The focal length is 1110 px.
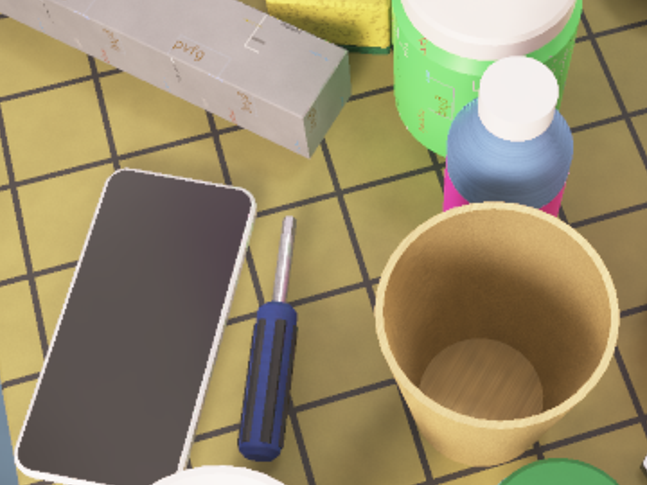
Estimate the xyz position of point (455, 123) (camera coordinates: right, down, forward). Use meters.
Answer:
(0.055, -0.049, 0.458)

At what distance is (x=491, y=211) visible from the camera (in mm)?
426

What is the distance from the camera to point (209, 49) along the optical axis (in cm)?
55.3

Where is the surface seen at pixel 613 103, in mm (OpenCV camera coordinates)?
(151, -73, 570)

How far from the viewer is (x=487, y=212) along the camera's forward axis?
42.7 centimetres

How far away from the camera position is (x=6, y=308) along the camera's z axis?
1.789 feet

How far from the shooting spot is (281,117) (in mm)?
544

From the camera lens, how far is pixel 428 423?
0.431 meters

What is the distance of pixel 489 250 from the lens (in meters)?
0.451

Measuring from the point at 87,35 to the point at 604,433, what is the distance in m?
0.326

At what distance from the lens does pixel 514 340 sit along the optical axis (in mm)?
506

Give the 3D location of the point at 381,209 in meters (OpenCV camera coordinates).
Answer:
(0.029, -0.017, 0.553)

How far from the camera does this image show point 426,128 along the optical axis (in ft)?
1.783
